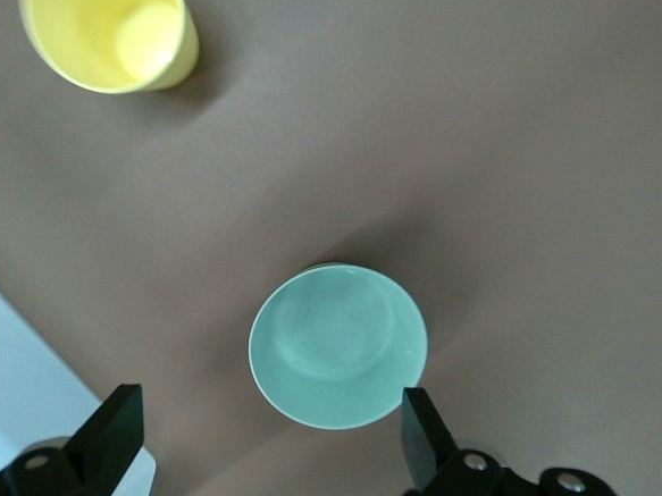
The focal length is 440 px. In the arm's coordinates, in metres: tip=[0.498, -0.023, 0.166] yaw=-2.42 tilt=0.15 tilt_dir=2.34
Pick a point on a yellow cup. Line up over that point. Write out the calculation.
Yellow cup: at (106, 14)
Where the gripper would land: (286, 260)
Gap right in the picture ≈ -0.099 m
Gap up in the picture ≈ 0.162 m
Picture right, in the arm's axes = (cos(yaw), sin(yaw)) = (cos(-2.42), sin(-2.42)) = (-0.751, -0.661)
Picture up, in the arm's axes = (-sin(yaw), cos(yaw)) = (0.661, -0.751)
Move = gap right × picture right + gap up × picture up = -0.099 × (-0.751, -0.661) + 0.162 × (0.661, -0.751) = (0.181, -0.056) m
Target = tip + move = (0.498, -0.023) + (0.181, -0.056) = (0.679, -0.079) m
Distance to move = √(0.181² + (-0.056)²) = 0.189 m
Lined up before the move (within 0.02 m)? 0.189 ≥ 0.02, so no
